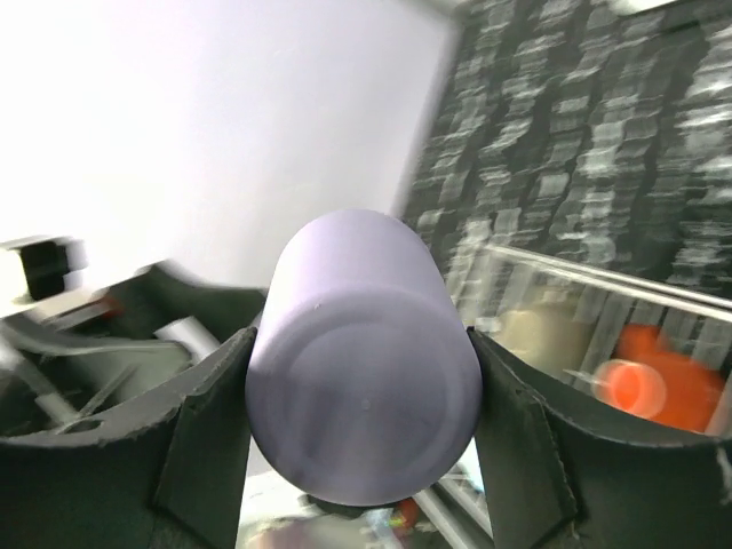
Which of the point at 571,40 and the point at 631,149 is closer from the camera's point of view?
the point at 631,149

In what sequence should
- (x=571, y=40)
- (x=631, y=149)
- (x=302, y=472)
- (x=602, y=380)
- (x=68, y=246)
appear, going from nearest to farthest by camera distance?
(x=302, y=472) < (x=68, y=246) < (x=602, y=380) < (x=631, y=149) < (x=571, y=40)

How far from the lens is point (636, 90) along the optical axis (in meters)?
0.473

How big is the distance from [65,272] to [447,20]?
0.779m

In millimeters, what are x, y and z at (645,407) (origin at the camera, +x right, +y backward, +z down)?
(182, -294, 85)

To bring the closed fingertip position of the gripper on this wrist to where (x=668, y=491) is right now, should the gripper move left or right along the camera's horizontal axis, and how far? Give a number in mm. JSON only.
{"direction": "right", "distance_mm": 35}

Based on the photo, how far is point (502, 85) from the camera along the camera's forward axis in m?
0.677

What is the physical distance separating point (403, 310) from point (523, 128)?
0.587m

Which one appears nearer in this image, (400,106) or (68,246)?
(68,246)

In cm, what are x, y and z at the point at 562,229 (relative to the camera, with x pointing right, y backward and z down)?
(22.1, -51.4, -5.8)

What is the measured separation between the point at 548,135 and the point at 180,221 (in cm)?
56.6

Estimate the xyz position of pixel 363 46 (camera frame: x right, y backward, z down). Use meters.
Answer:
(-0.013, -0.775, -0.406)

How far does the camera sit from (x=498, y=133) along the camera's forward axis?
2.159 ft

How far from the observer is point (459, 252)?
66.7 centimetres

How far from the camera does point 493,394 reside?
0.353 feet

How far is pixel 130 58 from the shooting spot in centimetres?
64.8

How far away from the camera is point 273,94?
0.737 metres

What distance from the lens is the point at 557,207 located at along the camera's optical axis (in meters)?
0.527

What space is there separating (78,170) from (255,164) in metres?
0.259

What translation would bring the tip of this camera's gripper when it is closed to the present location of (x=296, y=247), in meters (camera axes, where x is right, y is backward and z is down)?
(-0.023, -0.002, -0.030)

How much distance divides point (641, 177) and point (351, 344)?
1.479 feet

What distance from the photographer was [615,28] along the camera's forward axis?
1.702 feet

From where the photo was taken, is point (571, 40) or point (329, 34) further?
point (329, 34)

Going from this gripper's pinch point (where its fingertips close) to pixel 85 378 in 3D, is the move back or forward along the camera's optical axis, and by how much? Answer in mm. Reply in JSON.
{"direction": "forward", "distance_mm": 119}

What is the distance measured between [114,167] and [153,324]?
0.443 meters

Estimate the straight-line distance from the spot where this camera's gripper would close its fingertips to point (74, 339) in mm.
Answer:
208

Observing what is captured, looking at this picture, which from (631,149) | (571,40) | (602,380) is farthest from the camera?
(571,40)
